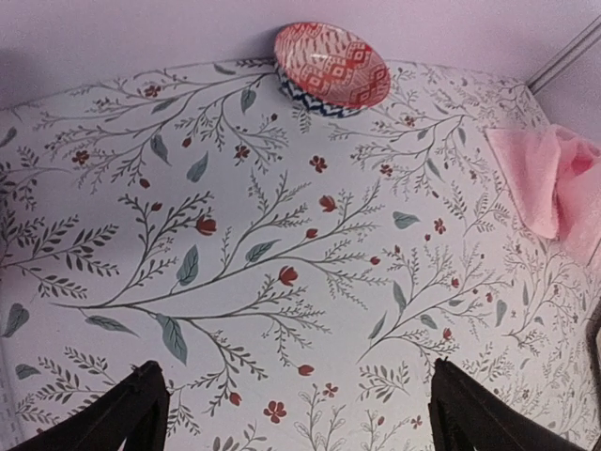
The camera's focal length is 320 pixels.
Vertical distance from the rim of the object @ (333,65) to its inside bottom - 4.5 cm
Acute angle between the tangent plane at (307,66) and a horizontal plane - 28°
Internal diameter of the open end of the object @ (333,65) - 10.8 cm
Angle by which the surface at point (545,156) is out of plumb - 1°
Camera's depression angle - 64°
